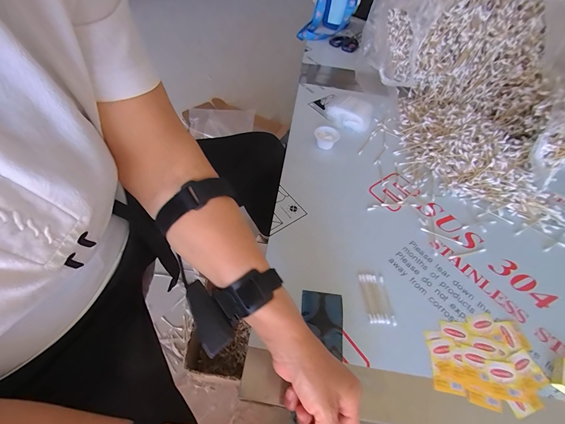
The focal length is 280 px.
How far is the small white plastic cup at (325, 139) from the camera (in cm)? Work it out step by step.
Opposite edges: (314, 135), (340, 135)
Actual size ≈ 5.7 cm
Size in pixels = 340 - 314 = 26 px
Depth = focal length * actual size / size in pixels = 280 * 5.7 / 26 = 61.4 cm
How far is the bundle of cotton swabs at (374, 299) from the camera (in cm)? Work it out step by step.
Opposite edges: (367, 272), (384, 324)
Actual size ≈ 8.2 cm
Size in pixels = sqrt((384 - 367)^2 + (324 - 272)^2) = 55 px
Depth = focal length * actual size / size in pixels = 280 * 8.2 / 55 = 41.7 cm
